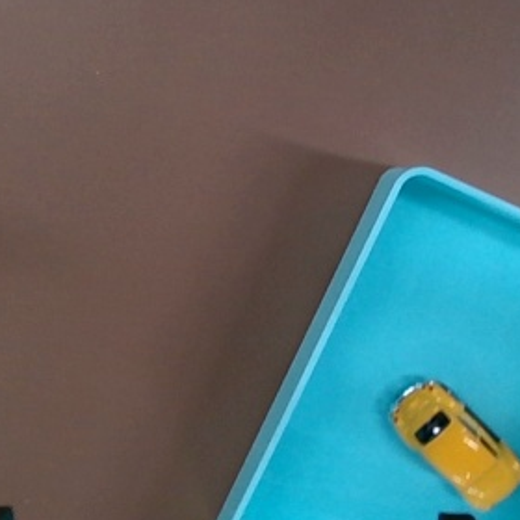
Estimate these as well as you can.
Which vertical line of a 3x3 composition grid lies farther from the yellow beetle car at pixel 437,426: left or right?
Left.
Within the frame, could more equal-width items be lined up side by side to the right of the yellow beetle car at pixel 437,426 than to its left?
No.
